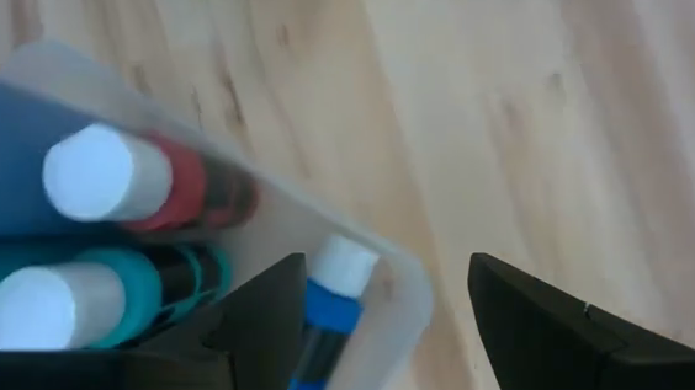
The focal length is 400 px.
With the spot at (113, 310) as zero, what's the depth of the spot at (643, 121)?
6.9 centimetres
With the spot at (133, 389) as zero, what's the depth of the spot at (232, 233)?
17.3 centimetres
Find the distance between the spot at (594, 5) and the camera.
19.9 centimetres
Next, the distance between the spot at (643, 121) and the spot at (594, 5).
6.4 centimetres
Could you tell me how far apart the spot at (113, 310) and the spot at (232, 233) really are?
8.7 centimetres
